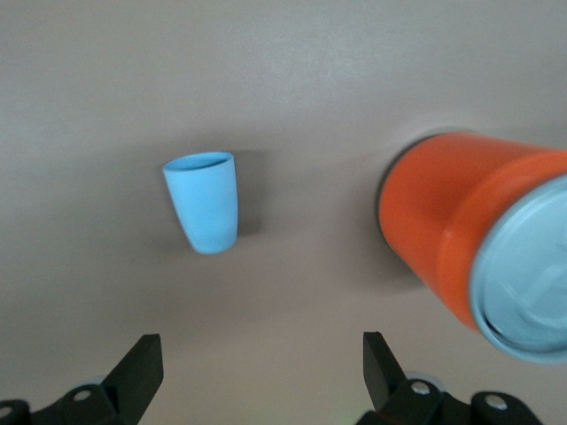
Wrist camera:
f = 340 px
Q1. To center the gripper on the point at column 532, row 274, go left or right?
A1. Right.

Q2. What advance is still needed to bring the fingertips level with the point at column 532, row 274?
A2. 93 mm.

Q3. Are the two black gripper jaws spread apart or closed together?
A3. Spread apart

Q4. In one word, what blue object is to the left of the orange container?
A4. Cup

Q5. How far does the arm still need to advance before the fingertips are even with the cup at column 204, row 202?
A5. 212 mm.

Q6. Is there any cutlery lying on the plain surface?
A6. No, there is no cutlery on the surface.

